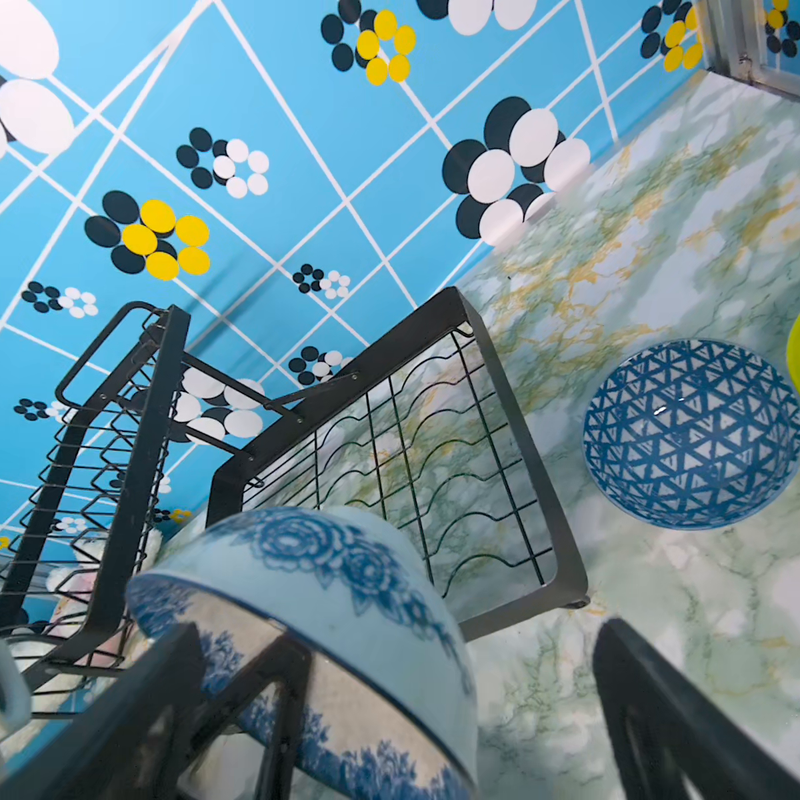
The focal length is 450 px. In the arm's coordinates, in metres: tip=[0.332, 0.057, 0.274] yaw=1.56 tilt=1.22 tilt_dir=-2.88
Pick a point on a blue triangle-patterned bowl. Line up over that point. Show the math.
Blue triangle-patterned bowl: pixel (691, 423)
Going straight down, the gripper lands at: (657, 728)
Error right in the image ≈ 0.080 m
Error up in the image ≈ 0.160 m
Image right, in the arm's axes = (cos(yaw), sin(yaw)) = (cos(1.56), sin(1.56)) = (0.011, 1.000)
Image up, in the arm's axes = (-sin(yaw), cos(yaw)) = (-1.000, 0.011)
Move = error right × image right + error up × image up = 0.080 × (0.011, 1.000) + 0.160 × (-1.000, 0.011) = (-0.159, 0.082) m
Goal = tip + move = (0.332, 0.057) + (-0.159, 0.082) = (0.173, 0.139) m
Length of the move = √((-0.159)² + 0.082²) = 0.179 m
Already lined up (within 0.02 m)? 0.179 ≥ 0.02, so no
